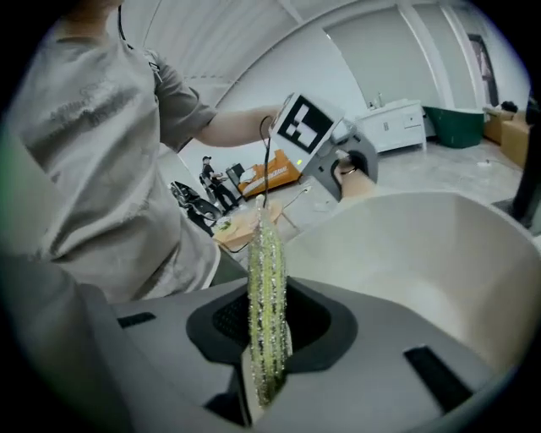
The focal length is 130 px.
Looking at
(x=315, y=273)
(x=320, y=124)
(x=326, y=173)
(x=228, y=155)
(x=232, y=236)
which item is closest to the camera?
(x=320, y=124)

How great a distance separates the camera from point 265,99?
7.673 feet

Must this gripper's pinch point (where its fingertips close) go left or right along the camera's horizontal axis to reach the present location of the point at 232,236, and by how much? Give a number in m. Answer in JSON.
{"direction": "left", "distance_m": 0.398}

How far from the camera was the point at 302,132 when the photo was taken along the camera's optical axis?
136 millimetres

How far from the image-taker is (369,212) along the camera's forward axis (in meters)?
0.16

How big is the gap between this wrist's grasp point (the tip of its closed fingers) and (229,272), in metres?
0.28

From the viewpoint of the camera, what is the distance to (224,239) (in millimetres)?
1213

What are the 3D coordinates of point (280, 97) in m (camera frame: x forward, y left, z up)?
(2.198, -0.126, 2.576)

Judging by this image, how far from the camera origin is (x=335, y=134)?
0.15m

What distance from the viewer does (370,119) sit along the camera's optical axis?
1403 millimetres

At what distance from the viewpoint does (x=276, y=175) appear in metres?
2.85

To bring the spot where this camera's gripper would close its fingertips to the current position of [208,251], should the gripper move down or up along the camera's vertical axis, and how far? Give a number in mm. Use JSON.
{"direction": "down", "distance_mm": 39}

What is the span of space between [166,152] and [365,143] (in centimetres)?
534.2

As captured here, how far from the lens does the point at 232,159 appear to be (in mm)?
3517

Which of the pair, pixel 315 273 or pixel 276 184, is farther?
pixel 276 184

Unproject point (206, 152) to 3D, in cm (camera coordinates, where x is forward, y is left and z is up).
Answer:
(350.2, 211.6, 199.2)

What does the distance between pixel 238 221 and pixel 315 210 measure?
115.0 cm

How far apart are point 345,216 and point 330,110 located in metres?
0.14

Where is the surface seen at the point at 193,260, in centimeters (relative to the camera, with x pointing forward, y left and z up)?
(25.4, 18.4, -10.1)

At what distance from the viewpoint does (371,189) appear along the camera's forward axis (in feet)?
0.54

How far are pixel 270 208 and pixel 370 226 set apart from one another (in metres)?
1.16

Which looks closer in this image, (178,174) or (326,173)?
(326,173)

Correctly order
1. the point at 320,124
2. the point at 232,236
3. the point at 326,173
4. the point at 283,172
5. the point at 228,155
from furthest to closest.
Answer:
the point at 228,155, the point at 283,172, the point at 232,236, the point at 326,173, the point at 320,124

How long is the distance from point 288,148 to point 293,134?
0.02 meters

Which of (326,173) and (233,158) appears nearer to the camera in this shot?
(326,173)

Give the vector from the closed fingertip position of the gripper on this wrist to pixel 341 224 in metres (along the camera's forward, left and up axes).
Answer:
(0.064, -0.102, 0.041)

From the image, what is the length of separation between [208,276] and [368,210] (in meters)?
0.34
